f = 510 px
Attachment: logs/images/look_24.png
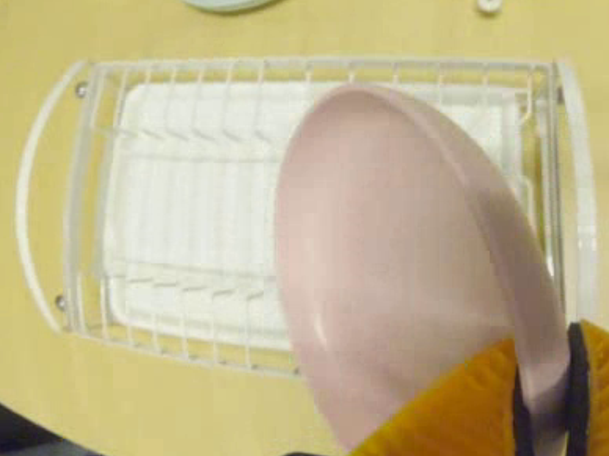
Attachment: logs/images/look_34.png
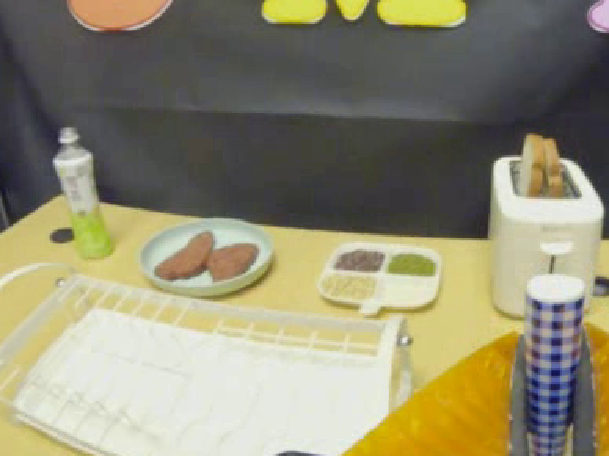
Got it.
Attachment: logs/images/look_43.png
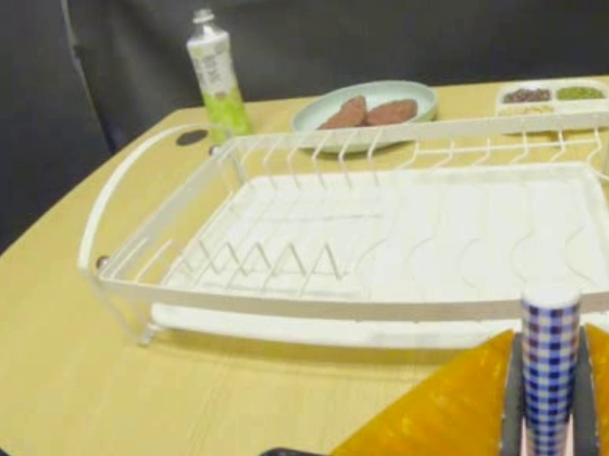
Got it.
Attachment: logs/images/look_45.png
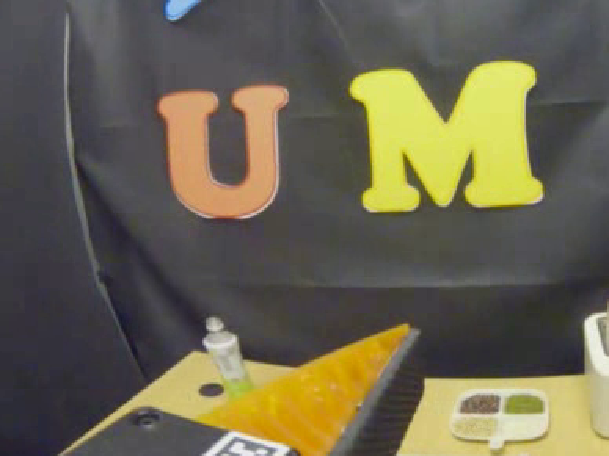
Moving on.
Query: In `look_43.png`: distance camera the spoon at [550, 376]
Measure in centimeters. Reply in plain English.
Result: It's 10.7 centimeters away.
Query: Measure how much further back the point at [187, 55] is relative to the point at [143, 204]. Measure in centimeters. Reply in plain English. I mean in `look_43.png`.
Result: My estimate is 30.9 centimeters.
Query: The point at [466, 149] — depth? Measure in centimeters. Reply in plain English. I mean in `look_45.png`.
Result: 87.0 centimeters.
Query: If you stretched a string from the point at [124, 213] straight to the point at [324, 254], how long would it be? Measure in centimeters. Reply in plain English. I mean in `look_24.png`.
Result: Somewhere around 29.7 centimeters.
